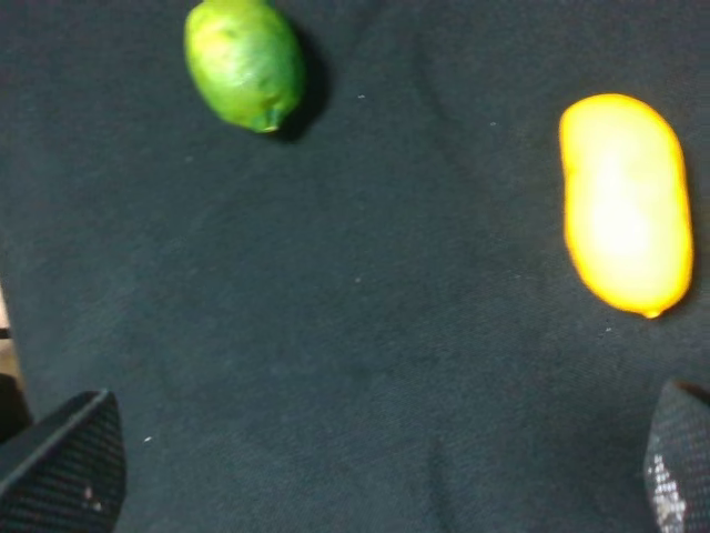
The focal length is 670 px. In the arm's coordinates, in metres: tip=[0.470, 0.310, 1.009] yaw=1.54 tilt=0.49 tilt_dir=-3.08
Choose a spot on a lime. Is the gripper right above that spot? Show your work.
Lime: pixel (244, 63)
Where the gripper would land: (389, 361)
Error right in the image ~ -0.076 m
Error up in the image ~ 0.165 m
Image right, in the arm's axes = (cos(yaw), sin(yaw)) = (cos(1.54), sin(1.54)) = (0.031, 1.000)
Image up, in the arm's axes = (-sin(yaw), cos(yaw)) = (-1.000, 0.031)
Move = error right * image right + error up * image up = -0.076 * (0.031, 1.000) + 0.165 * (-1.000, 0.031) = (-0.167, -0.071) m
New position = tip + move = (0.470, 0.310) + (-0.167, -0.071) = (0.303, 0.239) m
Length of the move = sqrt((-0.167)**2 + (-0.071)**2) = 0.181 m
Lined up (within 0.02 m)? 0.181 >= 0.02, so no
